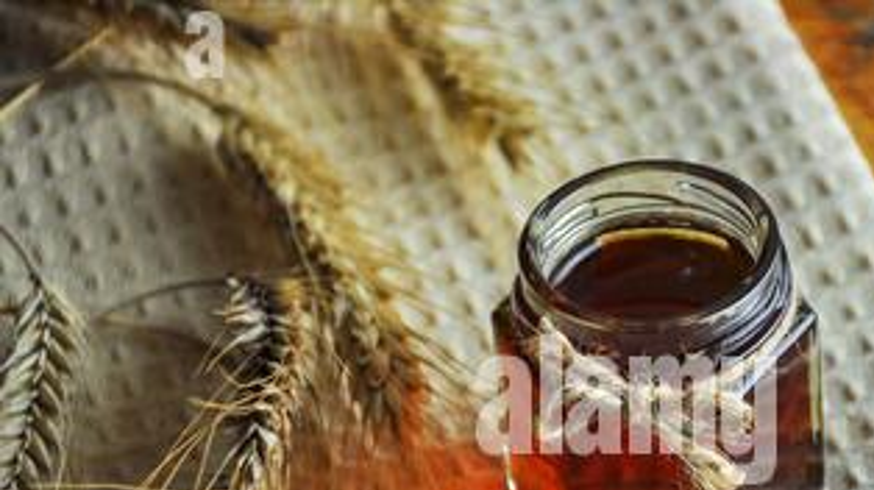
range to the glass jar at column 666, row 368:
555 millimetres
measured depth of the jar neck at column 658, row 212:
583 millimetres
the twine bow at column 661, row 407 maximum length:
41 millimetres
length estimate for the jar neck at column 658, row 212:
46 millimetres
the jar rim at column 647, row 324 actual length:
44 millimetres
